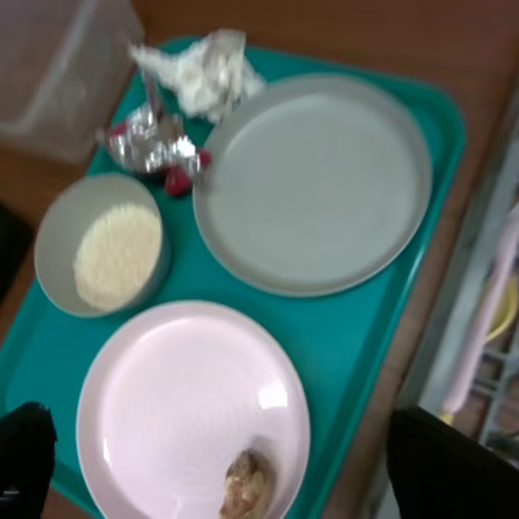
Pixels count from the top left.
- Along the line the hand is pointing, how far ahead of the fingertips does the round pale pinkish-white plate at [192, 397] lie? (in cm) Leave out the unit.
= 22.0
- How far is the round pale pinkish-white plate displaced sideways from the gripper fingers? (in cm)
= left: 2.3
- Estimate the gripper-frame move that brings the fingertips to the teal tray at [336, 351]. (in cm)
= right: 8.6, down: 13.9, forward: 22.0
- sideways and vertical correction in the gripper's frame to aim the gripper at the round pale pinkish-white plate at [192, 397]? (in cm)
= left: 2.3, down: 18.4
